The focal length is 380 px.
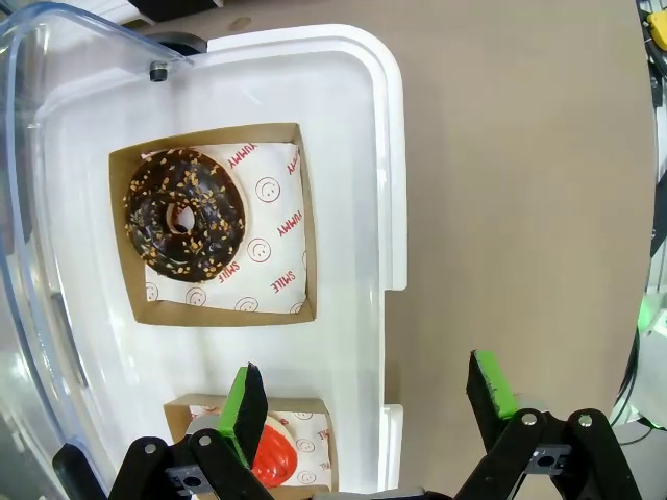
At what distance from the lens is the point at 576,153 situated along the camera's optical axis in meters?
0.247

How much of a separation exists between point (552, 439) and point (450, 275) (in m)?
0.197

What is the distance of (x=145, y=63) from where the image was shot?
8.29 inches

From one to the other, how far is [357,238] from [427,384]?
14.1 centimetres

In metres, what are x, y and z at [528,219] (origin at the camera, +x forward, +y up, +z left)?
(0.262, 0.027, -0.150)

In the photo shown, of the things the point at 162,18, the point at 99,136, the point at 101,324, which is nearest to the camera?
the point at 162,18

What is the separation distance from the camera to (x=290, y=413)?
30.4cm

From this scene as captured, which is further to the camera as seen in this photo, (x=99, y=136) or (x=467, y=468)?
(x=467, y=468)

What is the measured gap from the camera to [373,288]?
0.268 meters

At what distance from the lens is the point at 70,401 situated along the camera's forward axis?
11.26 inches

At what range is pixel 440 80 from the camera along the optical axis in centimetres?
24.2

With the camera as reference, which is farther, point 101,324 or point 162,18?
point 101,324

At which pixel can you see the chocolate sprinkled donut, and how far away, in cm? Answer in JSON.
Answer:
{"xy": [184, 216], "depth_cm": 24.5}

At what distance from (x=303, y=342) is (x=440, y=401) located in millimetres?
131

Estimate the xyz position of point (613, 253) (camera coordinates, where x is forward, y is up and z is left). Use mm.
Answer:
(264, 1, -244)

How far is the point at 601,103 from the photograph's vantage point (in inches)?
9.26

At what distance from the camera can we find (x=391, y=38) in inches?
9.27

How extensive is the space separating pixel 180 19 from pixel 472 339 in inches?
13.60

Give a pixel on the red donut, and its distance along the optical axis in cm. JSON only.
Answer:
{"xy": [279, 458], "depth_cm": 28.9}
